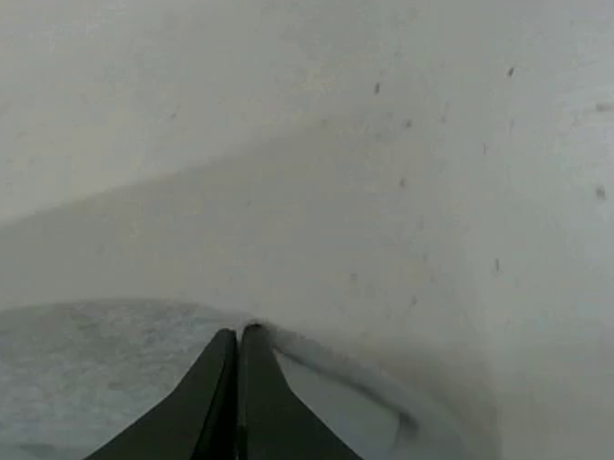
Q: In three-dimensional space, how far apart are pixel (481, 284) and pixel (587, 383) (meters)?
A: 0.051
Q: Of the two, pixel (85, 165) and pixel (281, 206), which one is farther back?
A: pixel (85, 165)
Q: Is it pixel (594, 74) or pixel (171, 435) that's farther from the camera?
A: pixel (594, 74)
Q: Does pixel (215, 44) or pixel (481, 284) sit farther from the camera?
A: pixel (215, 44)
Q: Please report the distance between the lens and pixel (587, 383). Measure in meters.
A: 0.260
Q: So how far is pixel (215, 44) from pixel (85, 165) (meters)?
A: 0.096
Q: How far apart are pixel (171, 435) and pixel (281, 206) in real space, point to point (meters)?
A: 0.230
